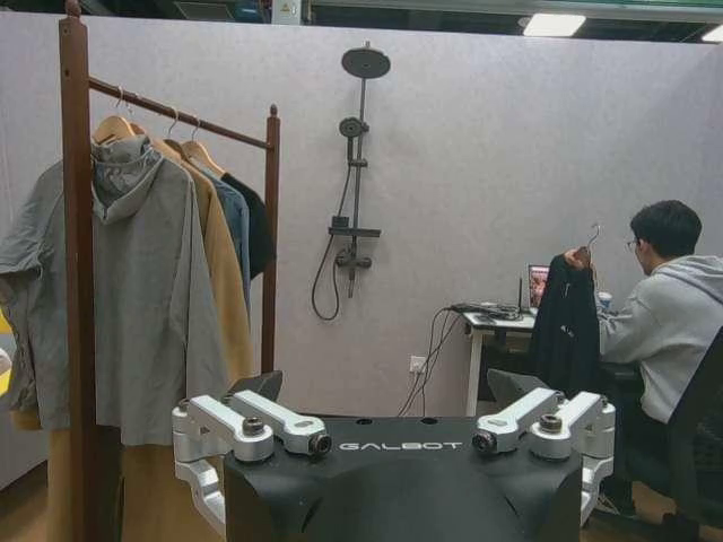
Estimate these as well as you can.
Prompt: Quick one: depth of the spot at pixel 654,229? Use metres. Use a full sentence.
Response: In this image, the depth of the spot at pixel 654,229 is roughly 1.51 metres.

Prompt: Which one's nearer, the spot at pixel 584,219 or the spot at pixel 375,61? Use a full sentence.
Response: Between the spot at pixel 584,219 and the spot at pixel 375,61, the one that comes first in depth is the spot at pixel 375,61.

Prompt: Tell me the distance from the viewpoint to the spot at pixel 351,165. Use metres. Tell me briefly.
Response: The depth of the spot at pixel 351,165 is 2.34 metres.

Prompt: What's the depth of the spot at pixel 488,332 in this frame? Use metres. Use a full sentence.
Response: The z-distance from the camera to the spot at pixel 488,332 is 2.17 metres.

Prompt: What's the length of the vector from the spot at pixel 246,146 to the spot at pixel 488,332? Use metres. Use a full sentence.
Response: Measured in 3D, the distance from the spot at pixel 246,146 to the spot at pixel 488,332 is 1.59 metres.

Prompt: How far would I have to move to get from the spot at pixel 314,220 to the spot at pixel 584,219 in a straight line? Use metres. Use a full sentence.
Response: The estimated distance from the spot at pixel 584,219 to the spot at pixel 314,220 is 1.47 metres.

